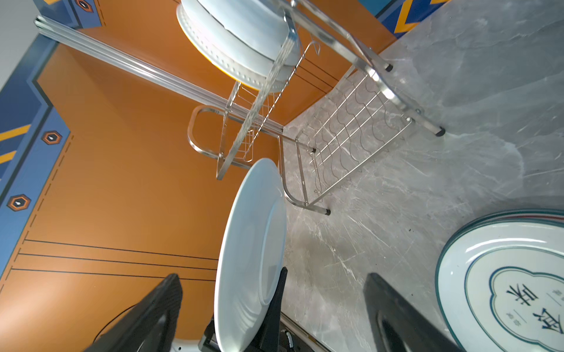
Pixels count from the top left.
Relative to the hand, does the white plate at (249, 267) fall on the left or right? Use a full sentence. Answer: Relative to my fingers, the white plate at (249, 267) is on my left.
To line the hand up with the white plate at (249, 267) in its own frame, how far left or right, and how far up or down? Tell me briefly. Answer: Move 0.020 m left and 0.055 m down.
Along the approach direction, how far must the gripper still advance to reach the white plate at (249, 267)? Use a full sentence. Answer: In the pointing direction, the distance still to close between the jaws and the white plate at (249, 267) is 0.052 m.
